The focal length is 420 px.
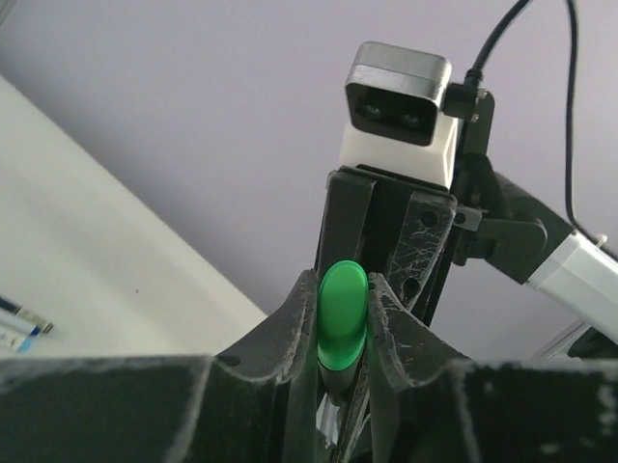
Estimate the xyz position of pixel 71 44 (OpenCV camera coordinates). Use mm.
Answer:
(-375, -297, 696)

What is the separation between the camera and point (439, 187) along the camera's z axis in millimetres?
203

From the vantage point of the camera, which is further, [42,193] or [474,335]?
[474,335]

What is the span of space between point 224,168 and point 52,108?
30.1 centimetres

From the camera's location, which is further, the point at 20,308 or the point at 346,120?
the point at 346,120

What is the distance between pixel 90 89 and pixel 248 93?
26.3cm

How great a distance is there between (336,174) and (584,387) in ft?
0.59

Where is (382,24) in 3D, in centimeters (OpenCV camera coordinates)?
(11.1, -30.9, 60.8)

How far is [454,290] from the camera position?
0.68m

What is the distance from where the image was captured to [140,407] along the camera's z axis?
0.109 ft

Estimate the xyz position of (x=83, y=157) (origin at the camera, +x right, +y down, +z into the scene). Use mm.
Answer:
(-319, -105, 622)

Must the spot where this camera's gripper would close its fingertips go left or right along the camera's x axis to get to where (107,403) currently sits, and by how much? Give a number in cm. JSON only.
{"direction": "left", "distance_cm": 2.9}

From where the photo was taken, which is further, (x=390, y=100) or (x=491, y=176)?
(x=491, y=176)

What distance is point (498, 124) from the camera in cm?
60.8

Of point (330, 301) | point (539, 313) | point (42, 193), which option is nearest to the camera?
point (330, 301)

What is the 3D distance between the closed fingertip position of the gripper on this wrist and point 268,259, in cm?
58.0

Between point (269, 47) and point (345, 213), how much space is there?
1.730 ft

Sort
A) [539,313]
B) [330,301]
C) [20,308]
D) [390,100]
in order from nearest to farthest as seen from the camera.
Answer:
1. [330,301]
2. [390,100]
3. [20,308]
4. [539,313]

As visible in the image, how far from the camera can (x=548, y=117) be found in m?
0.59

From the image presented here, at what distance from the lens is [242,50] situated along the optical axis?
2.140ft

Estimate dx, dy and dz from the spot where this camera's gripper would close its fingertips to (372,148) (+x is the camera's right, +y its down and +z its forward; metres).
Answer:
(0.019, -0.060, 0.057)

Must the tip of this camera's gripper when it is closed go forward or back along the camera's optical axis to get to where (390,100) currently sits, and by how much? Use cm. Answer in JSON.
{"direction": "forward", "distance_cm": 2.8}

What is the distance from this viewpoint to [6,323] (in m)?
0.36

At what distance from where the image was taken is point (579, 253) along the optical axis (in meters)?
0.28

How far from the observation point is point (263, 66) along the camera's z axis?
2.140 ft

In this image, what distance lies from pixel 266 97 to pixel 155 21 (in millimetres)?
205

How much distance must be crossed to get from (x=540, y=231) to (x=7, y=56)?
0.83 m
